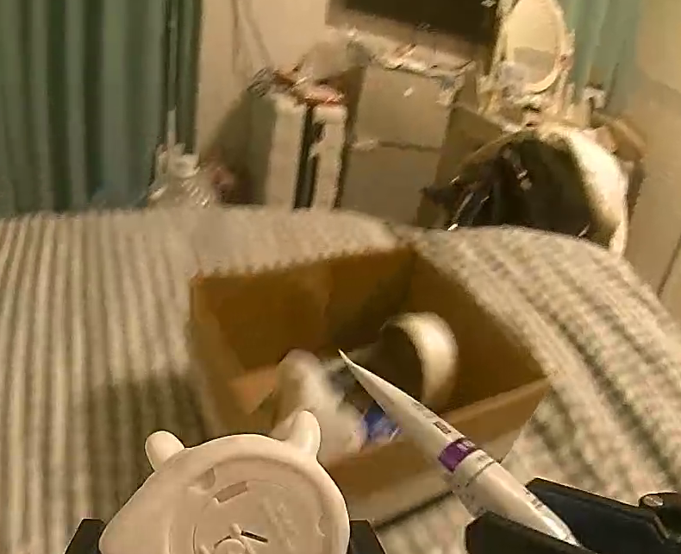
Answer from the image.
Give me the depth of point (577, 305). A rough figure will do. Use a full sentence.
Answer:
The picture puts point (577, 305) at a depth of 0.72 metres.
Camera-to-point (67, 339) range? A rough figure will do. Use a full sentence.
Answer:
The distance from the camera to point (67, 339) comes out to 0.46 metres.
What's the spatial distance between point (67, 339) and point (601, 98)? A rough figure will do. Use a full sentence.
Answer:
The actual distance between point (67, 339) and point (601, 98) is close to 3.06 metres.
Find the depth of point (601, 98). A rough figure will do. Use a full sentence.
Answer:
Relative to the camera, point (601, 98) sits at a depth of 2.68 metres.
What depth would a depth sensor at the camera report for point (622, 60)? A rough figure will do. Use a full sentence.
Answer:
Measured from the camera, point (622, 60) is 2.56 metres away.
